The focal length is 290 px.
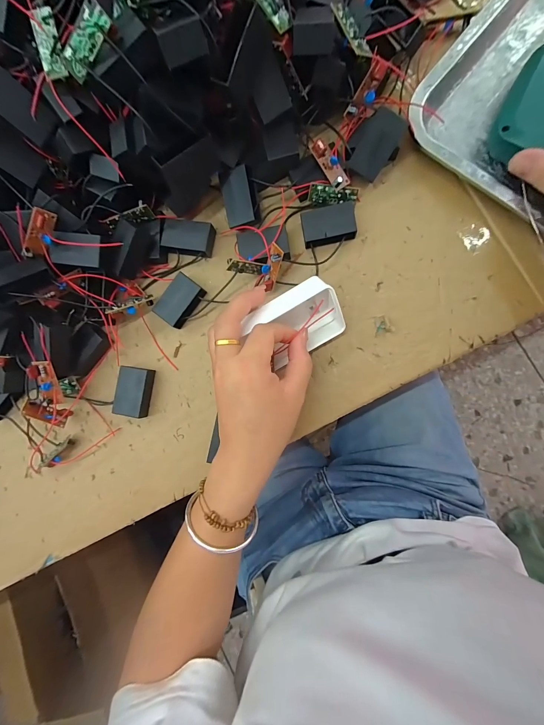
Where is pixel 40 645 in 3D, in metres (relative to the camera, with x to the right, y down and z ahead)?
(-0.715, 0.874, 0.897)

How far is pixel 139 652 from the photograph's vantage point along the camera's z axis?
0.23m

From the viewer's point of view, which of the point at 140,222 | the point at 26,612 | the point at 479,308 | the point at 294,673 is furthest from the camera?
the point at 26,612

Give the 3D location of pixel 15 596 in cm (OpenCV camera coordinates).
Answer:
(-76.7, 69.9, 86.7)

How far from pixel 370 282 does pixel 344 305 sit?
0.102 feet

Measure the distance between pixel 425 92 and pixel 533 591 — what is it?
0.40 metres

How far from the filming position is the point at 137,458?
11.59 inches

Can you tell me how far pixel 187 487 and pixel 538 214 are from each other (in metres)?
0.39

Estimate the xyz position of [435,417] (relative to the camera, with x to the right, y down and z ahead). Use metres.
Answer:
(0.226, 0.076, 0.401)

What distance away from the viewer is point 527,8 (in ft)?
0.87

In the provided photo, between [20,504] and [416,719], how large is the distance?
1.241 ft

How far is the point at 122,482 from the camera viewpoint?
11.67 inches

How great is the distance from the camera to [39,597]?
84.2cm

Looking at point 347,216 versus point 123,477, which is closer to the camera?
point 347,216

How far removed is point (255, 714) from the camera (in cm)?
17.4

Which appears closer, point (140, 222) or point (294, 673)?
point (294, 673)

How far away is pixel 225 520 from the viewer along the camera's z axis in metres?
0.22

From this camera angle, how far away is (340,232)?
264 mm

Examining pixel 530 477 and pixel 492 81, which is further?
pixel 530 477

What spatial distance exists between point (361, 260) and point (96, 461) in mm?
334

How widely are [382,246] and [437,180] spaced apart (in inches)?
3.04

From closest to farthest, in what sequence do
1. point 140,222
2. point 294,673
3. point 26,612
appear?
point 294,673 < point 140,222 < point 26,612

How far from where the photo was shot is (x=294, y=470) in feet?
1.44
